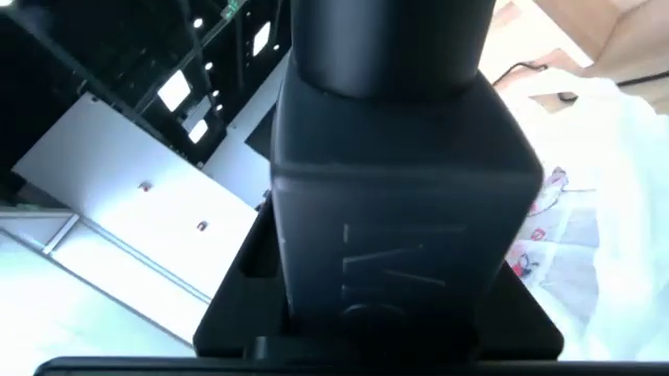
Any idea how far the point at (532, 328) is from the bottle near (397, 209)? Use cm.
~4.5 cm
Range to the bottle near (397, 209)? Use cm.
~5.0 cm
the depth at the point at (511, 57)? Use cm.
~71.2 cm
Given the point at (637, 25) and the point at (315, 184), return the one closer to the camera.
the point at (315, 184)
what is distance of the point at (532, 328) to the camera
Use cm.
~7.0 cm
